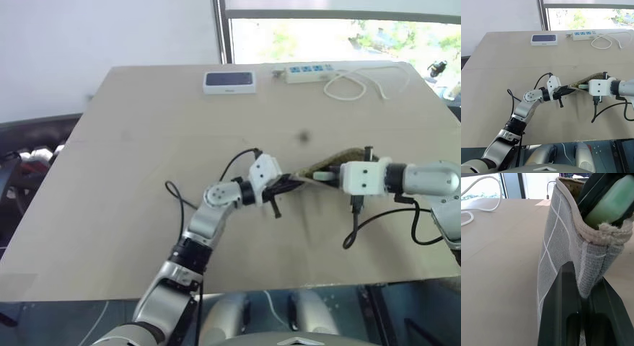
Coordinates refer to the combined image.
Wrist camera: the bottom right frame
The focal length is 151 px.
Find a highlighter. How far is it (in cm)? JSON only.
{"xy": [613, 201], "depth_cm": 7.6}
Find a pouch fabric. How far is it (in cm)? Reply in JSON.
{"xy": [592, 262], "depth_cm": 5.8}
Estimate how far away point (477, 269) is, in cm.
22.7
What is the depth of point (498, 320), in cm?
14.8
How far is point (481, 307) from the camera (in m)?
0.16
